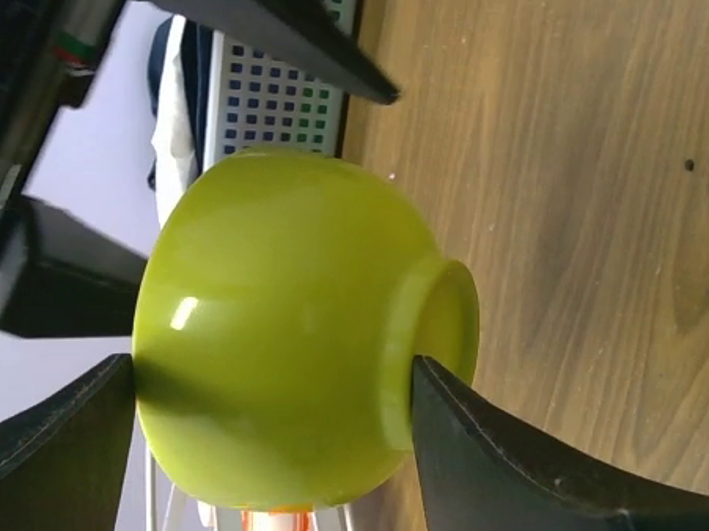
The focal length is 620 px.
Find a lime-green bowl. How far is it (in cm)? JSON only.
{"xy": [299, 283], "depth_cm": 13.8}
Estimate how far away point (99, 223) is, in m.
0.664
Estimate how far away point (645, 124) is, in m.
0.197
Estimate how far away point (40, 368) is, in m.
0.699
